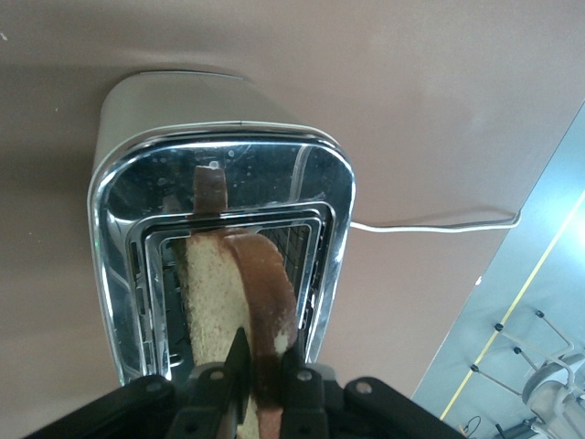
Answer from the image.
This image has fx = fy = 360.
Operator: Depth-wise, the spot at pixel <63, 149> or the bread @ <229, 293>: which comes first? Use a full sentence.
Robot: Of the bread @ <229, 293> and the spot at pixel <63, 149>, the one nearer the lens is the bread @ <229, 293>.
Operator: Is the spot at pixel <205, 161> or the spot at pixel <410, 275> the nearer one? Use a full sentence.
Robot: Of the spot at pixel <410, 275> and the spot at pixel <205, 161>, the one nearer the lens is the spot at pixel <205, 161>.
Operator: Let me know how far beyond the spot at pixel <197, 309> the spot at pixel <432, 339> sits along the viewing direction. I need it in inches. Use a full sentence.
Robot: The front-to-back separation from the spot at pixel <197, 309> back to the spot at pixel <432, 339> is 21.9in.
